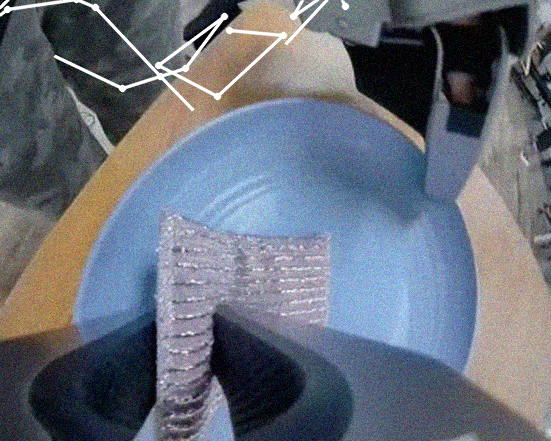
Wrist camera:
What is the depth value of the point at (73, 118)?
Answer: 8.3 inches
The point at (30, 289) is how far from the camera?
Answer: 3.3 inches
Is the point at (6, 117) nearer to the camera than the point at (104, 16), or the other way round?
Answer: The point at (6, 117)
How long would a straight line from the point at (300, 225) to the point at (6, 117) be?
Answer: 11.1 inches
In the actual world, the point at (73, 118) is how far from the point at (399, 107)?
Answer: 14.2 inches
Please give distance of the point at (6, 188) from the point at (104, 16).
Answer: 9.7 inches
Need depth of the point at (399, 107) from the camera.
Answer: 6.5 inches
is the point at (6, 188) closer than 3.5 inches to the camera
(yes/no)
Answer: No
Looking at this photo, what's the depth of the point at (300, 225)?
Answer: 6.2 inches
